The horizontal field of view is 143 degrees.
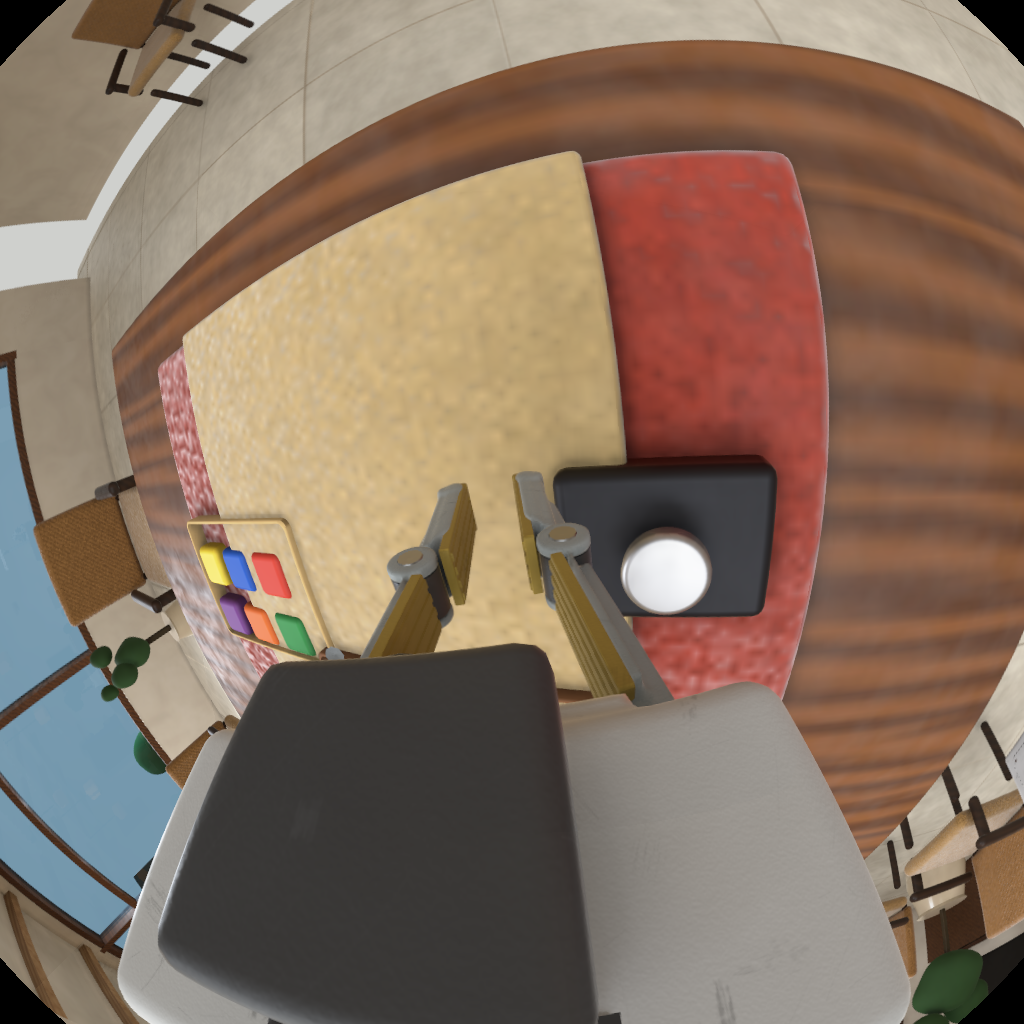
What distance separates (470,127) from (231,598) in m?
0.532

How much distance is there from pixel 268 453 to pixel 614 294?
28.3 cm

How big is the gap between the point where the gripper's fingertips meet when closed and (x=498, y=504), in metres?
0.066

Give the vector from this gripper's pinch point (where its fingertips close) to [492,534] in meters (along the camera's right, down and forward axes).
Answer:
(-0.004, 0.010, 0.074)

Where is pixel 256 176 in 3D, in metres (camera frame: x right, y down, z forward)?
(-1.036, -1.360, 1.025)

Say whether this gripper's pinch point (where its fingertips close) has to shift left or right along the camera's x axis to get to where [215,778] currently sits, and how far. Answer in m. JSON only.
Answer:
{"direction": "left", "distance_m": 0.018}

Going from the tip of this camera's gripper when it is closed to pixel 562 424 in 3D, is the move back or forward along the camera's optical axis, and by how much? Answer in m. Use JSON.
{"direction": "forward", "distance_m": 0.036}

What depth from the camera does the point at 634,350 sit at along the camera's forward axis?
196mm

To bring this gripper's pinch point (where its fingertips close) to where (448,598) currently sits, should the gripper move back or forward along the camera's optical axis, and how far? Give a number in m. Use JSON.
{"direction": "back", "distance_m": 0.036}

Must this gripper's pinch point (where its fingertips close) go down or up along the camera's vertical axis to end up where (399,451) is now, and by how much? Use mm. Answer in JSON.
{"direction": "up", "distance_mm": 41}

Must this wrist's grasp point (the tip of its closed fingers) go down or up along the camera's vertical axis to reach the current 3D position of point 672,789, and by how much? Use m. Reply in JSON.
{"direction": "down", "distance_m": 0.029}

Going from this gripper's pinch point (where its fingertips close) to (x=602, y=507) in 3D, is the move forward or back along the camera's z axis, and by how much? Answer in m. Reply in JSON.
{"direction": "forward", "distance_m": 0.033}

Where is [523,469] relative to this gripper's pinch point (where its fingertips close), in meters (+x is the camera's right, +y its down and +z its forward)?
(0.014, -0.027, 0.053)

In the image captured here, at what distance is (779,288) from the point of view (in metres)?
0.156

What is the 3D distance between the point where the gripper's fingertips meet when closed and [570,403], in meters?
0.076

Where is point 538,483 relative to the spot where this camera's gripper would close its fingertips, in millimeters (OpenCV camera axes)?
(19, -15, -4)

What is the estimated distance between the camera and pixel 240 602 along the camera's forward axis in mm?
409

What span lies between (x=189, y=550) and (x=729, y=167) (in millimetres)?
748

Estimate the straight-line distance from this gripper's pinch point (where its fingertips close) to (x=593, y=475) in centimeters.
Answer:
6.2

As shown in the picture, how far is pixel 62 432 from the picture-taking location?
5.989ft
